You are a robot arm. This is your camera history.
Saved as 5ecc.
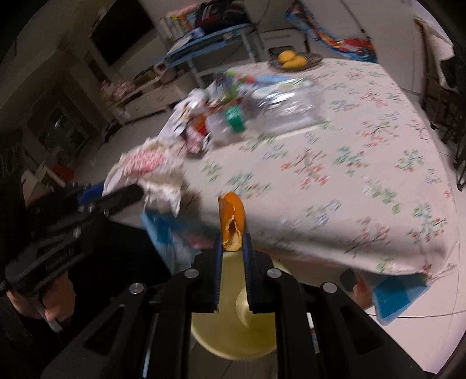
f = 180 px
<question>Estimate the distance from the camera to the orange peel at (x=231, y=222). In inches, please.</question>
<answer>Approx. 5.1 inches</answer>
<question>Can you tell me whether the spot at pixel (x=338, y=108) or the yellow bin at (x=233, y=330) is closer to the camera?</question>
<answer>The spot at pixel (x=338, y=108)</answer>
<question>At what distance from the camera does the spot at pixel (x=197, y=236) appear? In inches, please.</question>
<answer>Approx. 13.6 inches</answer>
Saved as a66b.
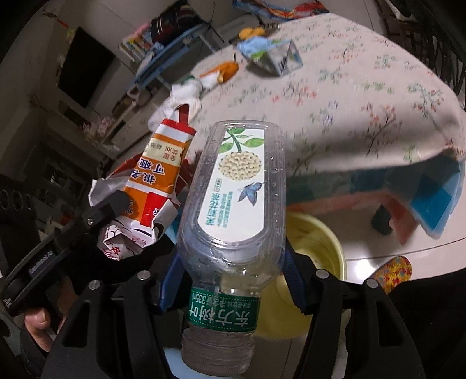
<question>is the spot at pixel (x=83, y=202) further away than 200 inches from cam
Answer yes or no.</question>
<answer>No</answer>
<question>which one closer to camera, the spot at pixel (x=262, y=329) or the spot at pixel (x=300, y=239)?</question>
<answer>The spot at pixel (x=262, y=329)</answer>
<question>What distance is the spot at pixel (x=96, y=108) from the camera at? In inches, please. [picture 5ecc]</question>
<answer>Approx. 104.2 inches</answer>
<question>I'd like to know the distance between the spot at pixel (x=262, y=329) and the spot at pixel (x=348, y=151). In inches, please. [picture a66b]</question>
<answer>Approx. 11.0 inches</answer>
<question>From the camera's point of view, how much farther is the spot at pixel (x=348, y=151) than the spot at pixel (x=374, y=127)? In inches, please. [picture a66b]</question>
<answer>Approx. 1.1 inches</answer>
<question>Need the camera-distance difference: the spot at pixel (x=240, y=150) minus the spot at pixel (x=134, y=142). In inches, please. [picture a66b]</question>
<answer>Approx. -78.1 inches</answer>
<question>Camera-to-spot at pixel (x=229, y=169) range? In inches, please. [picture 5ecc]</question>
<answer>Approx. 8.3 inches</answer>
